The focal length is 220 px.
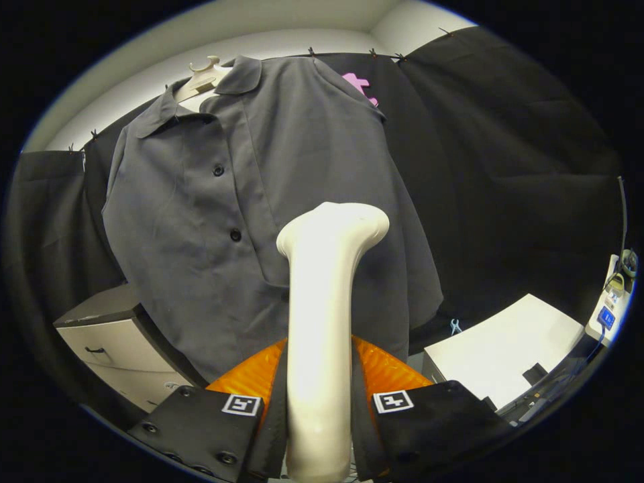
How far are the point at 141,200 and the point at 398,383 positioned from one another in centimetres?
36.4

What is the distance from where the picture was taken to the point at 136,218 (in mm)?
230

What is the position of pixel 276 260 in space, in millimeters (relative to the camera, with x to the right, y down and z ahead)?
(-54, 26, 259)

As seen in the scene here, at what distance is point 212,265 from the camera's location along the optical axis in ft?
0.841

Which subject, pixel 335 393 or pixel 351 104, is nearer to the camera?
pixel 335 393

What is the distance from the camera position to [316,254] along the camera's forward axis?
0.426ft

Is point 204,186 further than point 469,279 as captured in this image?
No

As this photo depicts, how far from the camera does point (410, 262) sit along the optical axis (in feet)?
0.966

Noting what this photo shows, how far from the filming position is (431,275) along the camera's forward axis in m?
0.319

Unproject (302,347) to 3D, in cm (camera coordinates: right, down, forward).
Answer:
(-1.0, 5.9, 9.5)

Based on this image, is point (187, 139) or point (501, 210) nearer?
point (187, 139)

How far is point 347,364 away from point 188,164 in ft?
1.016

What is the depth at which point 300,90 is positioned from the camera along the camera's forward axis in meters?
0.238

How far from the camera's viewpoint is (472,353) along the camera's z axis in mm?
468

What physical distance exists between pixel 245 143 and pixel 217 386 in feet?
0.938

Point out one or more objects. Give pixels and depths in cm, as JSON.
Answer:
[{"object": "garment steamer", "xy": [323, 315], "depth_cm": 10.5}]

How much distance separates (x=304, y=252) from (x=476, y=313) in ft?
4.607

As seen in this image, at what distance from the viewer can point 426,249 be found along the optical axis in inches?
12.39
